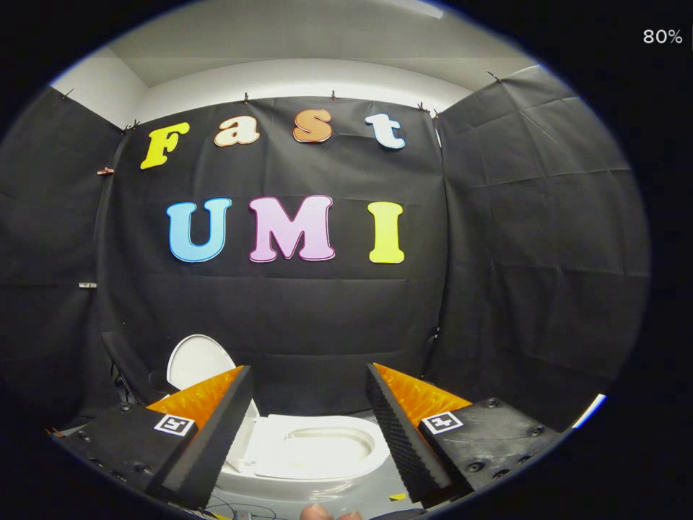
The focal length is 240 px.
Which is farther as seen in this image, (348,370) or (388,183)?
(388,183)

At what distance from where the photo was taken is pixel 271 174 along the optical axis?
975 millimetres

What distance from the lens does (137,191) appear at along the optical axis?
0.827 m

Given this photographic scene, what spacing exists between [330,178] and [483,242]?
0.764 m

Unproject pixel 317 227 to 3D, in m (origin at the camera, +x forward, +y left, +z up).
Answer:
(0.998, 0.122, 0.162)

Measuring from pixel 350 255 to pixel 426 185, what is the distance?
578mm

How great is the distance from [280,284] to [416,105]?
1.485 m

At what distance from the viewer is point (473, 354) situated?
89.9 cm

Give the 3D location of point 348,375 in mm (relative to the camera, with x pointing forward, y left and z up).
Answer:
(989, -26, -616)

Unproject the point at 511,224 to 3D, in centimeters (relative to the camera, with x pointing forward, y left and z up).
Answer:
(80.1, -69.6, 17.5)

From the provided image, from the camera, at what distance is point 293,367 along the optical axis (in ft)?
3.086

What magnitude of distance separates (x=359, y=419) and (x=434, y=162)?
4.538ft

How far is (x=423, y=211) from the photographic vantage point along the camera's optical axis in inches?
42.85

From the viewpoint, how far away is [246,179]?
953 mm

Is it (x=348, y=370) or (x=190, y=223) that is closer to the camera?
(x=190, y=223)

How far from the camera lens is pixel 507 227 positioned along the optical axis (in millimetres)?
819

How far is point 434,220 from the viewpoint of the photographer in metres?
1.096

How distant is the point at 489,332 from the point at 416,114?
1393 millimetres

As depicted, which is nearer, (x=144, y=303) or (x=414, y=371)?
(x=144, y=303)

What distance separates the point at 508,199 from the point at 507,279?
37.6 cm

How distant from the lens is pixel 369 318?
3.338ft
